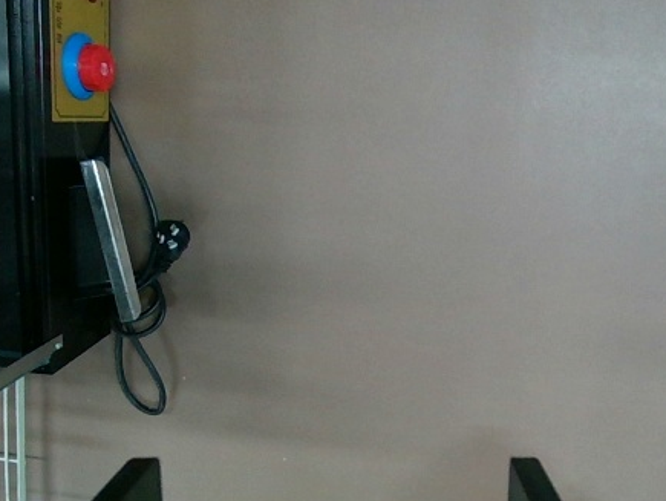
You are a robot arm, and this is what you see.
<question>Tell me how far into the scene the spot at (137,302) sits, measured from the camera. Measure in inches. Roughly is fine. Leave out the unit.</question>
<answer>23</answer>
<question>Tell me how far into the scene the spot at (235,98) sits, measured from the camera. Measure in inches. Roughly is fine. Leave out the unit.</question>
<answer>23</answer>
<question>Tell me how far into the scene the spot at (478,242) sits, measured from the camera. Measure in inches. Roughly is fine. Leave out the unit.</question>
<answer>23</answer>
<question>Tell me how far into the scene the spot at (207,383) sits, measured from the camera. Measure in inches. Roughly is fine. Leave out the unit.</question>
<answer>26</answer>
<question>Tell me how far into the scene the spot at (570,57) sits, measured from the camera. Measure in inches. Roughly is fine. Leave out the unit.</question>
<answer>21</answer>
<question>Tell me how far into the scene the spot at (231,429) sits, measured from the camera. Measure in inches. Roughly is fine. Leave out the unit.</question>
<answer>27</answer>
